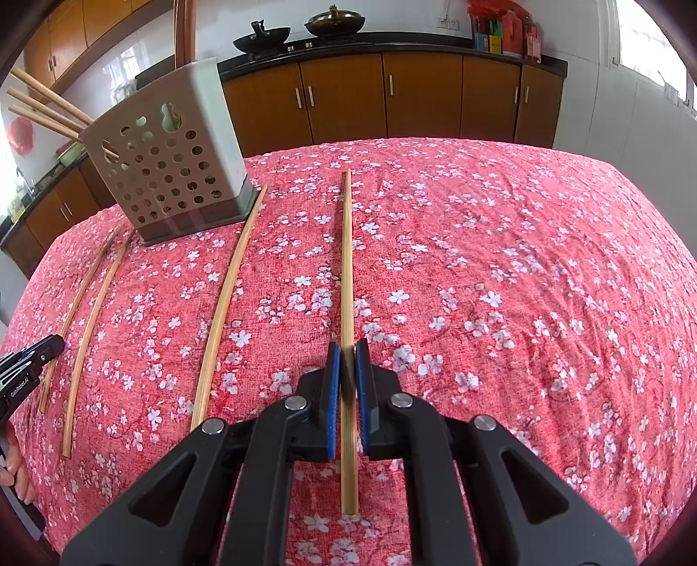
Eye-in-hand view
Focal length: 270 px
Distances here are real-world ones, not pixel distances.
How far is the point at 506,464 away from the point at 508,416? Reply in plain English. Around 5.6 cm, point to point.
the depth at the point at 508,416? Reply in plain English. It's roughly 9.3 cm from the lens.
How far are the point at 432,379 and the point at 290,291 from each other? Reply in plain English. About 9.1 cm.
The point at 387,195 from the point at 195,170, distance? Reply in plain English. Approximately 15.3 cm.
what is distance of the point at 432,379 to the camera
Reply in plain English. I'd estimate 11.1 cm.
